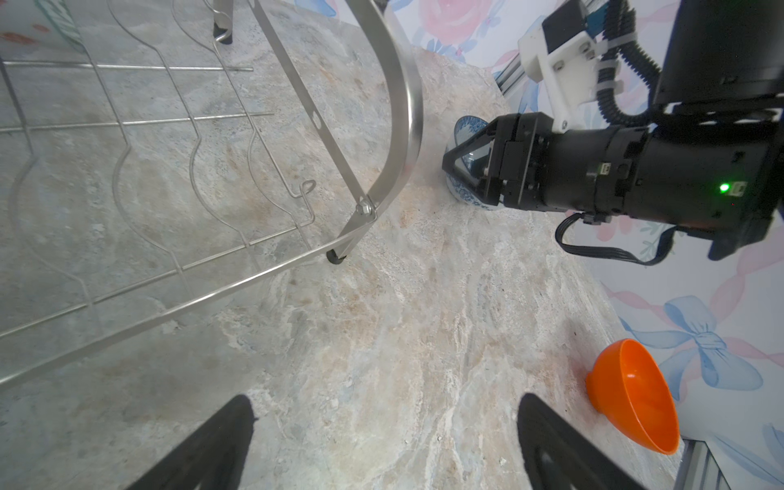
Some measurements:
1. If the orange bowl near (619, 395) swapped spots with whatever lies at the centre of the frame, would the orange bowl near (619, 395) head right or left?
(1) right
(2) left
(2) left
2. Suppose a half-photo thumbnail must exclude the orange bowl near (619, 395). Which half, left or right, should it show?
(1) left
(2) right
(1) left
